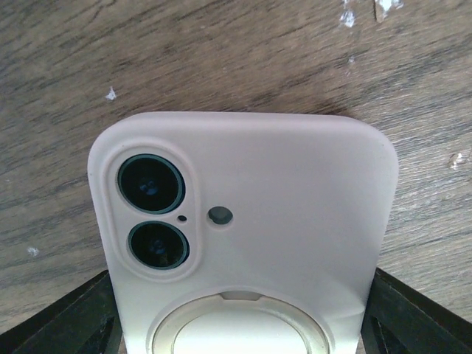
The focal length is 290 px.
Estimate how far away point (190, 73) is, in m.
0.07
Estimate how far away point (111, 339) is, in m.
0.09
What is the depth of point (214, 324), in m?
0.09
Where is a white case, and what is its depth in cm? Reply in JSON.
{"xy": [305, 182], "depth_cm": 6.8}
